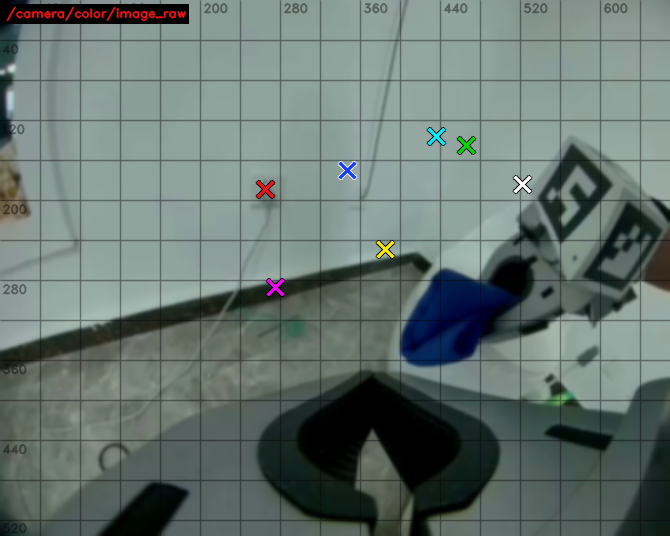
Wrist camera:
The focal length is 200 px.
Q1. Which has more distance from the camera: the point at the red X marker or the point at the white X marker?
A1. The point at the white X marker

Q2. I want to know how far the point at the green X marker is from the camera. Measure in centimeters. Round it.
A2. Approx. 80 centimeters

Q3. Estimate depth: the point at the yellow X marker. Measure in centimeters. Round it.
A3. Approx. 101 centimeters

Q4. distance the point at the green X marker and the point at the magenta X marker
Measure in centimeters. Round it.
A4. Approx. 114 centimeters

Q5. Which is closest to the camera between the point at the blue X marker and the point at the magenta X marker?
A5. The point at the blue X marker

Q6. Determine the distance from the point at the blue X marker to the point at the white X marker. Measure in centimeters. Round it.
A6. Approx. 81 centimeters

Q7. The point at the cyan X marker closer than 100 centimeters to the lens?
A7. Yep

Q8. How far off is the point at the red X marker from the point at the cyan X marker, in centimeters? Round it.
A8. Approx. 73 centimeters

